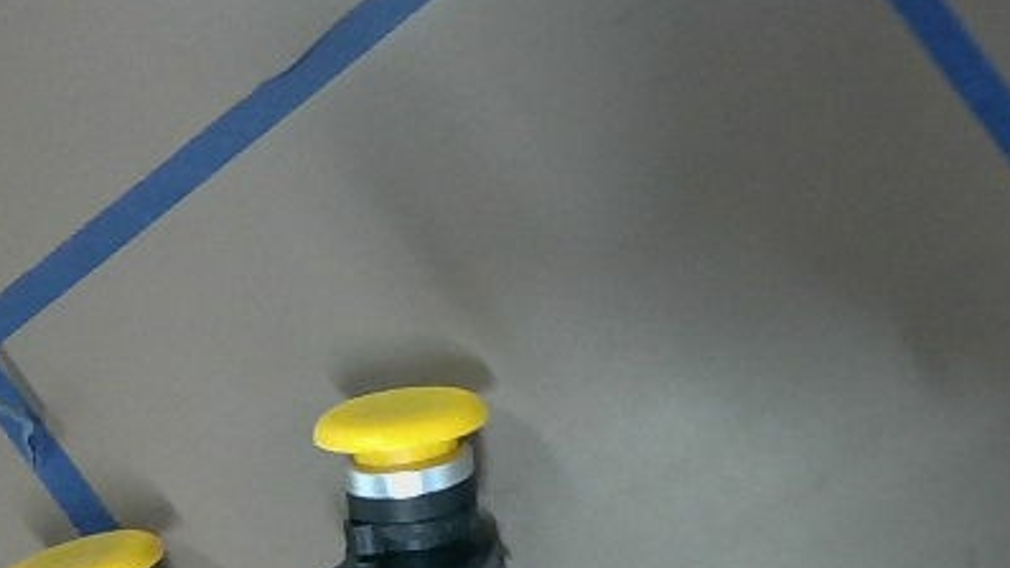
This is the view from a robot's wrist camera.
Actual length of the yellow-capped button at [405, 429], please. Answer in a sentence. -> At full length, the yellow-capped button at [405, 429] measures close to 1.5 inches.
I want to know how far the yellow-capped button at [405, 429] is from the camera. Answer in a sentence. -> From where the picture was taken, the yellow-capped button at [405, 429] is about 10.0 inches away.
